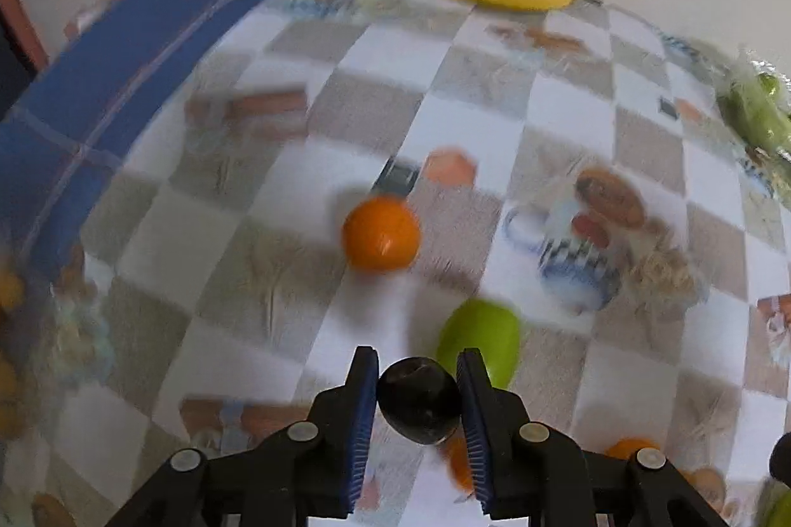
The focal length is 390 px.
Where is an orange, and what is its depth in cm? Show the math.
Location: (382, 228)
Edges: (342, 233), (420, 233)
Apparent size = 420 − 342 = 78 px
Actual size ≈ 3.6 cm
Depth = focal length × actual size ÷ apparent size = 390 × 3.6 ÷ 78 = 18.0 cm
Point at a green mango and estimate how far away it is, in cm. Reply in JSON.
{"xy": [485, 325], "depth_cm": 15.7}
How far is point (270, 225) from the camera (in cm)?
20.2
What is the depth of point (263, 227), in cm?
20.1
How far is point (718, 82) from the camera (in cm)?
30.6
